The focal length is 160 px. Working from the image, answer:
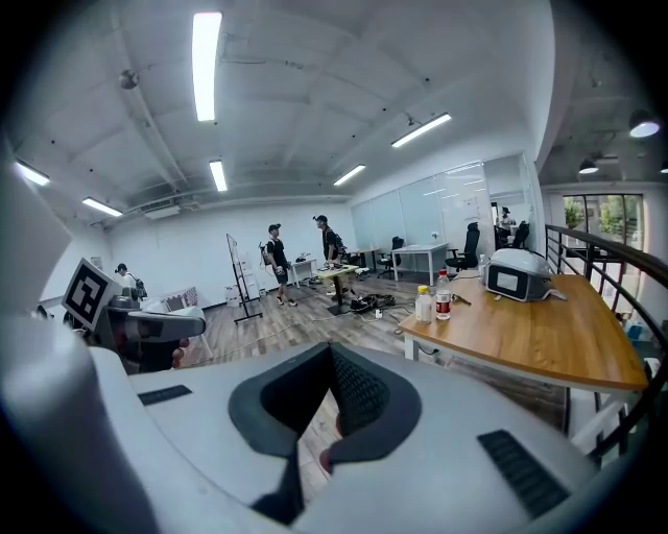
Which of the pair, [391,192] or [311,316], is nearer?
[311,316]

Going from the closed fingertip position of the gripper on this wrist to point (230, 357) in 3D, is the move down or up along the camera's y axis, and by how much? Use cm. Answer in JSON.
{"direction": "down", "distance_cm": 117.7}

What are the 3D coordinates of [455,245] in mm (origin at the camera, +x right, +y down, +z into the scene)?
(2761, -469, 3062)

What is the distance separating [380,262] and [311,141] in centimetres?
360.3

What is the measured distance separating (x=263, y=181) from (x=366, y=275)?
400.2cm

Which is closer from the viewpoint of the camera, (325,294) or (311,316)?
(311,316)

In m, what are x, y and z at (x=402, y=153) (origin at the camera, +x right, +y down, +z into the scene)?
(1.844, -3.029, 3.540)

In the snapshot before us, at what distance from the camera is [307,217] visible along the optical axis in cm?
529.9

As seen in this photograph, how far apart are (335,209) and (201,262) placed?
15.849 feet

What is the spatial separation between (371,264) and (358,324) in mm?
3414

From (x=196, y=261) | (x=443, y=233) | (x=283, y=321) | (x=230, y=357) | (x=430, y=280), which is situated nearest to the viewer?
(x=230, y=357)

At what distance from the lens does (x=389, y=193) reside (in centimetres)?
430.9

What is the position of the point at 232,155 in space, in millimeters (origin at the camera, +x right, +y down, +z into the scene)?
(-2432, -2652, 2959)

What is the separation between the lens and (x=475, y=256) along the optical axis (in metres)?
2.408

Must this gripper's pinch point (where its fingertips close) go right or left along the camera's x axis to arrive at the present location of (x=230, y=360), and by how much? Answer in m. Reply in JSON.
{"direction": "left", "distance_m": 1.345}

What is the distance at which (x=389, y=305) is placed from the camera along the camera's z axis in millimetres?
2544

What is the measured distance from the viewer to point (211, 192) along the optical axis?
3544 mm

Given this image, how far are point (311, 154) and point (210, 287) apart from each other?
15.845ft

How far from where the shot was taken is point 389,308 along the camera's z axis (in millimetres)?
2438

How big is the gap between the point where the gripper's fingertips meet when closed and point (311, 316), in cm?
272.8

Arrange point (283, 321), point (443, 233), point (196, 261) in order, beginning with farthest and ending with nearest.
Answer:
1. point (196, 261)
2. point (443, 233)
3. point (283, 321)

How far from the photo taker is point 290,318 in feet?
8.982

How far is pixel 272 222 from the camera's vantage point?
4.790 m

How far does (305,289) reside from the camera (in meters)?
4.493

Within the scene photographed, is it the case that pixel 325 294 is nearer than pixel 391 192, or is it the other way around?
pixel 325 294

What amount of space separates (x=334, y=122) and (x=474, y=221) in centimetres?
368.5

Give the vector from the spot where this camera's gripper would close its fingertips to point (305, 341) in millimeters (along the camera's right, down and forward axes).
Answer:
(-366, 938, 1845)
